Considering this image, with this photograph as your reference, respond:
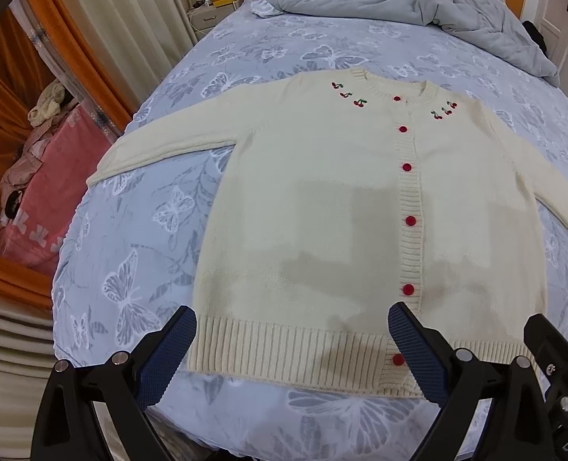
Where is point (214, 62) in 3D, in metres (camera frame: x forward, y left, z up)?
(0.530, 0.193, 0.459)

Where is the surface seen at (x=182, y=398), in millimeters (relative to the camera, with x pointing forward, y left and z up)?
(225, 126, -203)

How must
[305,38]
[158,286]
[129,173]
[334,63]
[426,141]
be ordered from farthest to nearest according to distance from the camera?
[305,38]
[334,63]
[129,173]
[426,141]
[158,286]

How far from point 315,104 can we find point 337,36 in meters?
0.38

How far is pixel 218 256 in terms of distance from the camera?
0.953ft

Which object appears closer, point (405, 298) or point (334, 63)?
point (405, 298)

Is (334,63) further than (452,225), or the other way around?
(334,63)

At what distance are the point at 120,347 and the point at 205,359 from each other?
0.14 metres

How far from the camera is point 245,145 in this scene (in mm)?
360

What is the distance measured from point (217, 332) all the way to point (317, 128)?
0.32 metres

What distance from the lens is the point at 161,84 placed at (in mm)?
536

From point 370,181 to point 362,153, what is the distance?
51 millimetres

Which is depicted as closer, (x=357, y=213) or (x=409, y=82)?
(x=357, y=213)

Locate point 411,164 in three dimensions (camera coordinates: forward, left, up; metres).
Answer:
(0.302, -0.179, 0.095)

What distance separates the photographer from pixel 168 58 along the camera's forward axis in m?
1.19

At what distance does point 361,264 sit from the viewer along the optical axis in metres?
0.26

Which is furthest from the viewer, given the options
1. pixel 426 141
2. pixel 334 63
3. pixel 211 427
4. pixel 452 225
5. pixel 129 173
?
pixel 334 63

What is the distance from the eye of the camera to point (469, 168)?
0.29m

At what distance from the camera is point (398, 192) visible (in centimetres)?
29.0

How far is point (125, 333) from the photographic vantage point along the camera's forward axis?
0.876 ft

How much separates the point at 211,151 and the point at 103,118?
1092 mm

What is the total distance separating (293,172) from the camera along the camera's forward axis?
0.33 m

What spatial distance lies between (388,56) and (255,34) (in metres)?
0.42
